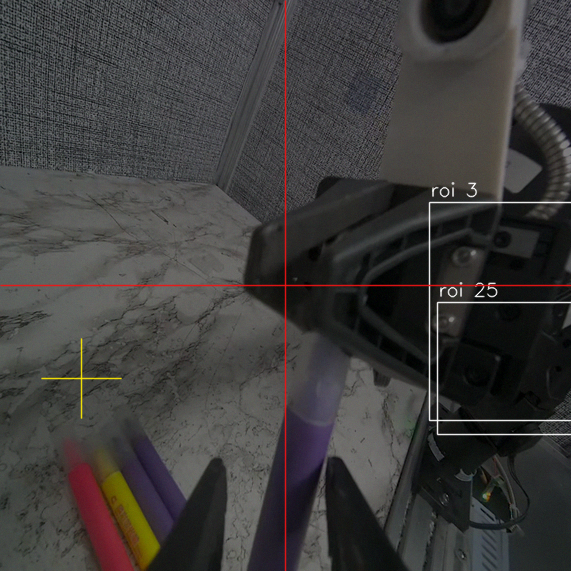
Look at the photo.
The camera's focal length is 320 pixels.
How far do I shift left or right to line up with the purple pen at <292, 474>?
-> right: 0.5 centimetres
